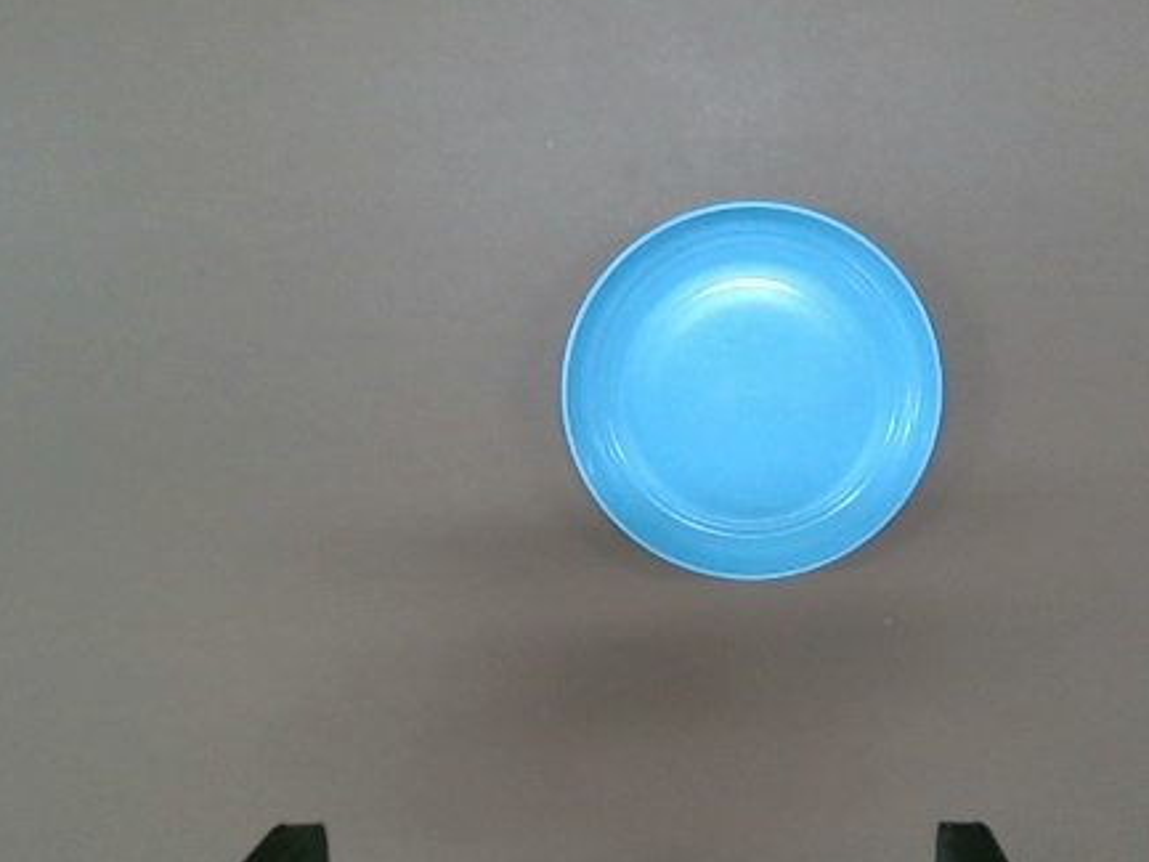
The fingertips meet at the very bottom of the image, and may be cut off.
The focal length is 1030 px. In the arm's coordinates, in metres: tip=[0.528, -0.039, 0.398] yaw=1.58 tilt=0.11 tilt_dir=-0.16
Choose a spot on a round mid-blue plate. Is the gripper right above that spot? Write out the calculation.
Round mid-blue plate: at (754, 354)
Spot straight below the gripper: (696, 424)
Gap right in the image ~ 0.032 m
Gap up in the image ~ 0.037 m
Image right, in the arm's axes = (cos(yaw), sin(yaw)) = (cos(1.58), sin(1.58)) = (-0.009, 1.000)
Image up, in the arm's axes = (-sin(yaw), cos(yaw)) = (-1.000, -0.009)
Move = gap right * image right + gap up * image up = 0.032 * (-0.009, 1.000) + 0.037 * (-1.000, -0.009) = (-0.037, 0.032) m
Target = tip + move = (0.528, -0.039) + (-0.037, 0.032) = (0.491, -0.007) m
Distance to move = sqrt((-0.037)**2 + 0.032**2) = 0.049 m
Lined up (within 0.02 m)? 0.049 >= 0.02, so no
